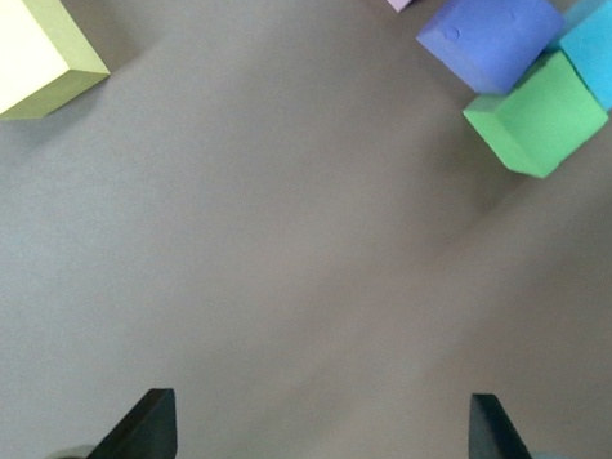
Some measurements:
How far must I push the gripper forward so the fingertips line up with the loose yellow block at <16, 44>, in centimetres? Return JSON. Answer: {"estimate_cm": 13.8}
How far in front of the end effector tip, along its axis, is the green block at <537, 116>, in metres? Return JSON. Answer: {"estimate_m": 0.177}
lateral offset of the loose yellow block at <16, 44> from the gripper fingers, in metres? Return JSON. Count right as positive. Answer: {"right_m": -0.187}
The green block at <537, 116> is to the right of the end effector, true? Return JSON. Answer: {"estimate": true}
